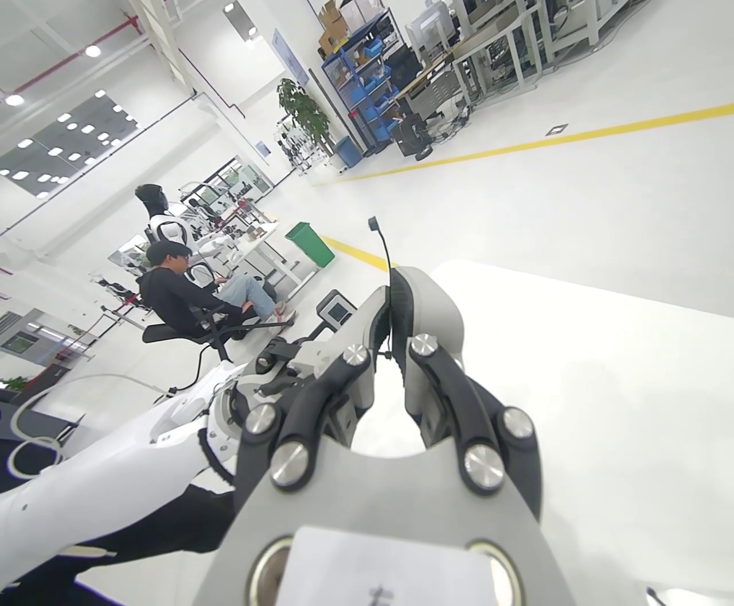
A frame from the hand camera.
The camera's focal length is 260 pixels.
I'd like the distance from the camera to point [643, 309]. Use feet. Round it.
About 1 ft.
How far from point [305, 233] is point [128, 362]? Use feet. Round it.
About 13 ft.
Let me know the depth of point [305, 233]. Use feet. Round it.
About 8 ft.
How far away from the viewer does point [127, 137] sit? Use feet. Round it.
About 15 ft.
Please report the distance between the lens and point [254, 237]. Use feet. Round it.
About 8 ft.
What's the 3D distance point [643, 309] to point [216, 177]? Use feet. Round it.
About 22 ft.
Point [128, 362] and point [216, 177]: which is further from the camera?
Point [216, 177].
